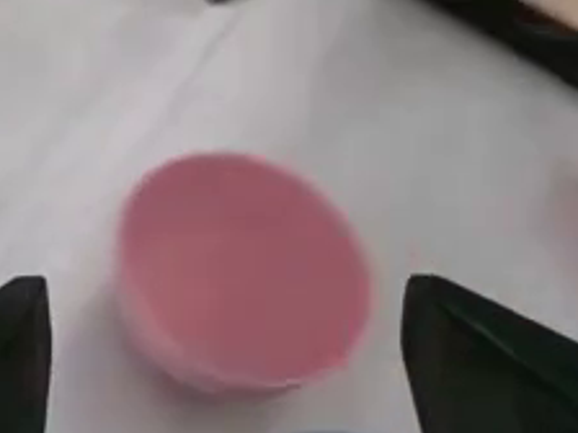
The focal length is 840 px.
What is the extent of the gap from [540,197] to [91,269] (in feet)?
1.31

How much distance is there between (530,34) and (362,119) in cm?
23.3

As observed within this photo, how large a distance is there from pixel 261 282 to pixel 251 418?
8.2cm

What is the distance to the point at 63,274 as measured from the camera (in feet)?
1.64

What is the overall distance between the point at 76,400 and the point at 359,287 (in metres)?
0.17

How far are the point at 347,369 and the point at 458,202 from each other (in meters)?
0.20

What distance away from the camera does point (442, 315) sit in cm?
9.8

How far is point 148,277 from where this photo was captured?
1.663 feet

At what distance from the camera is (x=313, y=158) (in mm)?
650

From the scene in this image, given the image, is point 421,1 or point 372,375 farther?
point 421,1

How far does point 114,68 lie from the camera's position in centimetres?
61.8

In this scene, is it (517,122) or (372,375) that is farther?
(517,122)

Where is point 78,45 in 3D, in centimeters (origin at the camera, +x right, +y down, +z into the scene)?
(-16.1, -13.1, 61.7)

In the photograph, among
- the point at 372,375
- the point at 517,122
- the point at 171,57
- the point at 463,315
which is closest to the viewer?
the point at 463,315

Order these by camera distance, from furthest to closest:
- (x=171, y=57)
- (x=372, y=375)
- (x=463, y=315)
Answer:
(x=171, y=57) → (x=372, y=375) → (x=463, y=315)

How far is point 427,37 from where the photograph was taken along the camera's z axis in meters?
0.81

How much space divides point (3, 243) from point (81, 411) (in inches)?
4.52

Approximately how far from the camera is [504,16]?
0.84 metres

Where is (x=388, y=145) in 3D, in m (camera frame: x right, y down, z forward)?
(0.077, -0.058, 0.696)

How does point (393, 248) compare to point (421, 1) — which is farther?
point (421, 1)

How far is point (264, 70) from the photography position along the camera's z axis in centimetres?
68.6

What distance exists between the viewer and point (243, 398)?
494mm

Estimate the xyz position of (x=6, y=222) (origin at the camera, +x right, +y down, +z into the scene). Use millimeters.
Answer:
(-177, 4, 503)
